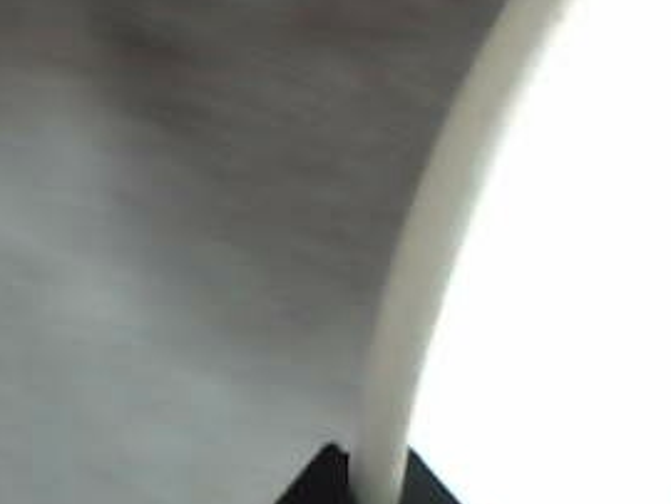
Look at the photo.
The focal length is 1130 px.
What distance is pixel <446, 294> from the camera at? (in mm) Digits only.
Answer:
91
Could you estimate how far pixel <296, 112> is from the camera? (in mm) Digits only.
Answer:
197
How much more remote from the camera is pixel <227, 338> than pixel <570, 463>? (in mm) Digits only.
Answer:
54
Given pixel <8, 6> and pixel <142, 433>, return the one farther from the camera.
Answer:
pixel <142, 433>
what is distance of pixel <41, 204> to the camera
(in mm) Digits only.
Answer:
176
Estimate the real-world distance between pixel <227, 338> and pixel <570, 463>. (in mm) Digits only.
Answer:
75
